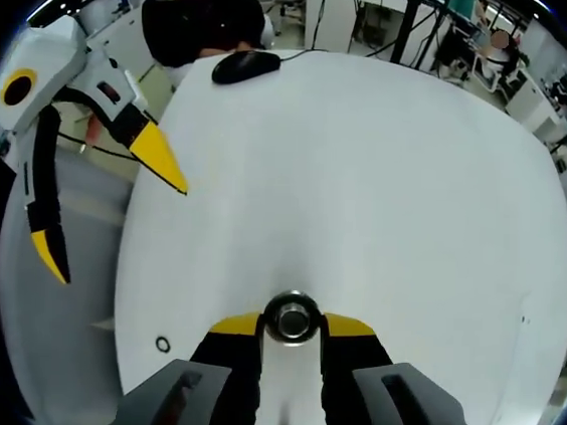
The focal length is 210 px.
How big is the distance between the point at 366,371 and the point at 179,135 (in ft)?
0.98

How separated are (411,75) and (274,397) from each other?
52.2cm

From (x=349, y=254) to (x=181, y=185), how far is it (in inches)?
5.93

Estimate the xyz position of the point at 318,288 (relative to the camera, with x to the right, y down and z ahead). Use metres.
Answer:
(0.031, 0.067, 0.178)

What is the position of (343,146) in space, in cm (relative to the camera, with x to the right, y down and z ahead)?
(6.8, -7.6, 22.9)

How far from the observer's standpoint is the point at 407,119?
9.70 inches

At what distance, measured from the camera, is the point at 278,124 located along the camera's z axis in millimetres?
243

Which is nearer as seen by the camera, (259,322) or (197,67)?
(259,322)

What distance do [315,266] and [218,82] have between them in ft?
0.96

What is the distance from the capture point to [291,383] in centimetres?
14.6

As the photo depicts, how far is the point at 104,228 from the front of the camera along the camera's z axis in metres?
0.20

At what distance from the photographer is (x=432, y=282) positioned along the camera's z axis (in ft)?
0.56

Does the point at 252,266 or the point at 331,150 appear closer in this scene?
the point at 252,266

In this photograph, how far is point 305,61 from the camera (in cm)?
29.5

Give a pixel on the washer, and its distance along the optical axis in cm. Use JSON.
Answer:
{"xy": [292, 321], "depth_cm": 11.9}

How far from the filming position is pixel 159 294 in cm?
17.8

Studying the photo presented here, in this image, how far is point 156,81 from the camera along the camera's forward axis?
89.2 centimetres
